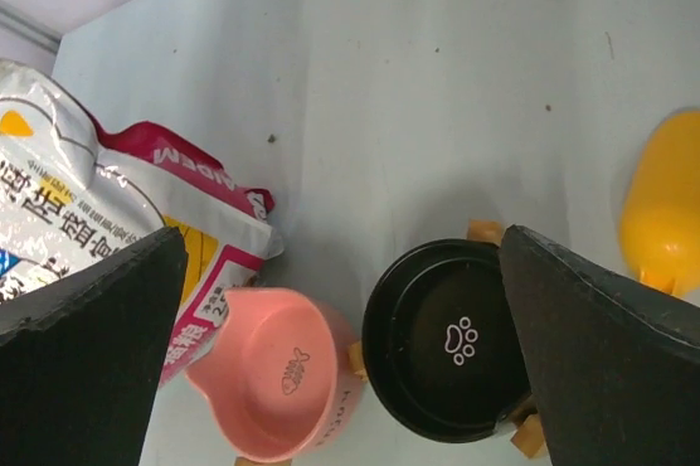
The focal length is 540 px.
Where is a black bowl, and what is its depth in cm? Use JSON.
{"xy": [441, 348], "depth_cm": 37.8}
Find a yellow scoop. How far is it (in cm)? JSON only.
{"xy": [675, 222], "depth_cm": 31.4}
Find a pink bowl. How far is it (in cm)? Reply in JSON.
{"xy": [278, 384], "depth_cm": 44.0}
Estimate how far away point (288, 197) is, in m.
0.538
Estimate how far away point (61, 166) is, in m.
0.370
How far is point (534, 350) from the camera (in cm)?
12.3
